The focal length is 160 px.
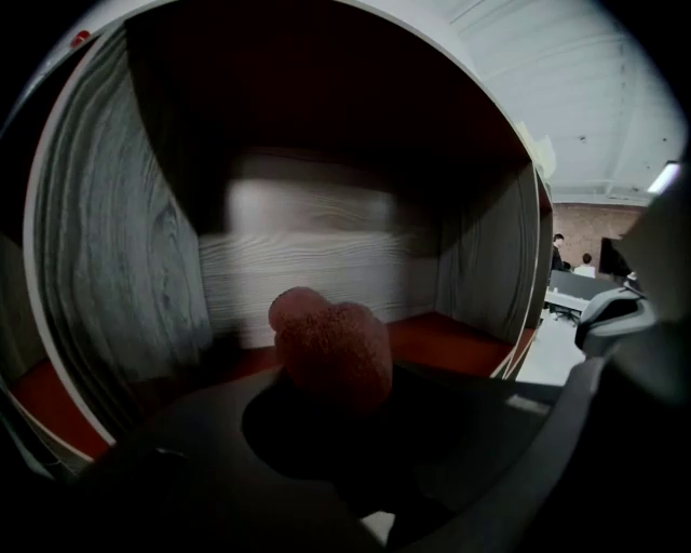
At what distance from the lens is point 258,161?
0.411 ft

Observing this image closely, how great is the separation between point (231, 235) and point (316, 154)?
11.6cm

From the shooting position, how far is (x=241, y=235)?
0.439ft

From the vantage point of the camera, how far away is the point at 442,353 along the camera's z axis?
5.57 inches

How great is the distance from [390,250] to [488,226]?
12.6 cm

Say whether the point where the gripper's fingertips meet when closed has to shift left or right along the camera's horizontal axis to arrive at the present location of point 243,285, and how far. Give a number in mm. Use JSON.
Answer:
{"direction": "left", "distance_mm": 107}

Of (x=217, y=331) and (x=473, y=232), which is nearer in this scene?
(x=217, y=331)

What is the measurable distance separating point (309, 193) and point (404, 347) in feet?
0.608

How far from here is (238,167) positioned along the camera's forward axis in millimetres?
120

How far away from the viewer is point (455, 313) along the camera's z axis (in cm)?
21.1

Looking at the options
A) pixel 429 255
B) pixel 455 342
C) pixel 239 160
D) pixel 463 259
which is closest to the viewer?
pixel 239 160

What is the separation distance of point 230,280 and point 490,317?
294 millimetres

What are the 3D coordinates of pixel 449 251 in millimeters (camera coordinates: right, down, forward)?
(149, -36, 213)

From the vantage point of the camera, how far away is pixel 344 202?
16.4cm

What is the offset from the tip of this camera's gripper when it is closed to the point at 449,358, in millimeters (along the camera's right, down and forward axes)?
(92, 27, 24)

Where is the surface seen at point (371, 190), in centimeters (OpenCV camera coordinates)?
(2.9, -9.8, 17.3)

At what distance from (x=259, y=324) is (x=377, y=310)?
13.8 centimetres

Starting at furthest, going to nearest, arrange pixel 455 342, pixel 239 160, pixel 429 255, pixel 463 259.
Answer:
pixel 429 255 → pixel 463 259 → pixel 455 342 → pixel 239 160

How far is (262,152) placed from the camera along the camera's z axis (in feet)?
0.409

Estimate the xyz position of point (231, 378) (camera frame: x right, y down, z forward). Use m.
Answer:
(-0.102, 0.092, 0.113)

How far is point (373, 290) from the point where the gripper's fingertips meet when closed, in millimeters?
95

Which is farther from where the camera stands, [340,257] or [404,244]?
[404,244]

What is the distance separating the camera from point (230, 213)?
0.126 m

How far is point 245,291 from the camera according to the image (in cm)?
14.3

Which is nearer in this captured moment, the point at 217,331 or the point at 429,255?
the point at 217,331

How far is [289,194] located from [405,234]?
0.472ft

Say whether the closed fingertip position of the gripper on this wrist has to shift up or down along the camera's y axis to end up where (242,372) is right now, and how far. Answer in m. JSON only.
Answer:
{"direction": "down", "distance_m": 0.034}
